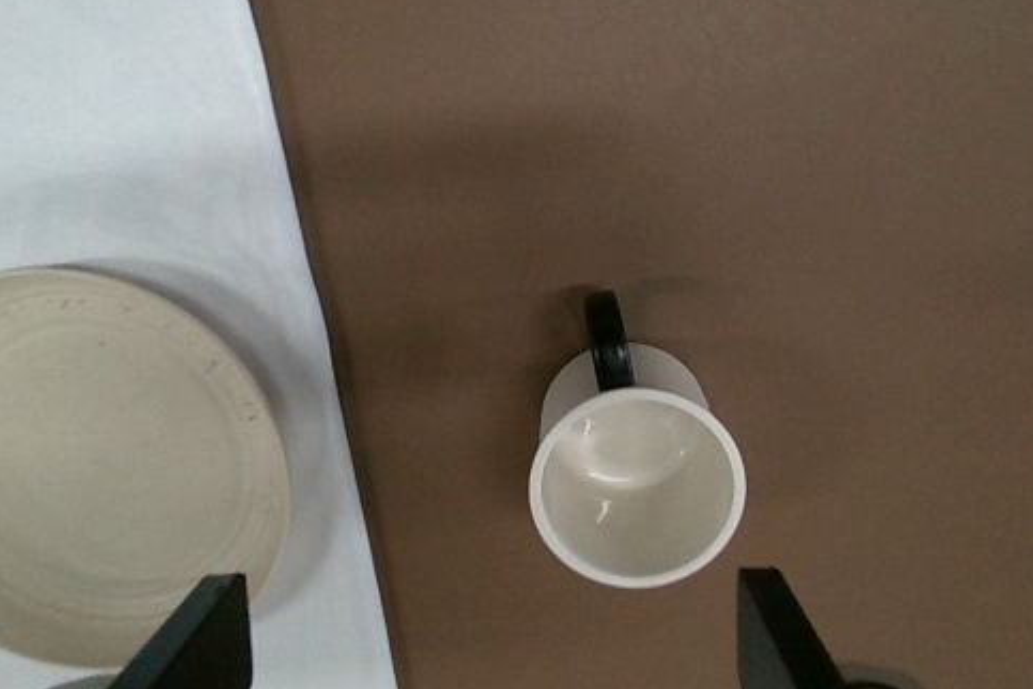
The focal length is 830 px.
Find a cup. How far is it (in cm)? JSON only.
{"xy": [636, 478], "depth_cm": 44.6}
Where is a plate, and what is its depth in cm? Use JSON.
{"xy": [69, 450], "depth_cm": 43.9}
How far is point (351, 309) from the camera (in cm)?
43.0
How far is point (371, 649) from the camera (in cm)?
47.2
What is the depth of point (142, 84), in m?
0.400
